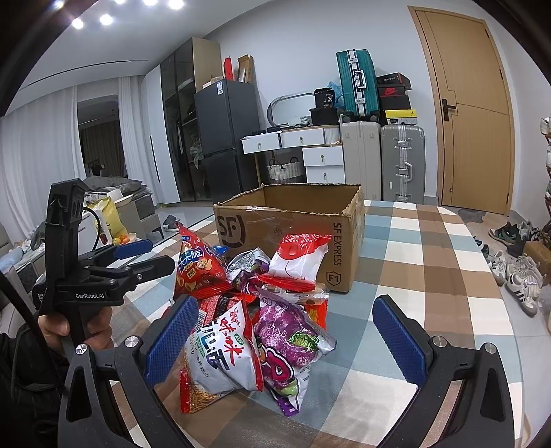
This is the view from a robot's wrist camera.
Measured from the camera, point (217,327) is 16.0cm away.
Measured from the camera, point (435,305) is 21.0cm away.
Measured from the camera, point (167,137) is 283.0cm away.
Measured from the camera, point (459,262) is 27.0cm away.
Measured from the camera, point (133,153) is 291.9cm away.
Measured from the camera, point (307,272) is 21.6cm away.
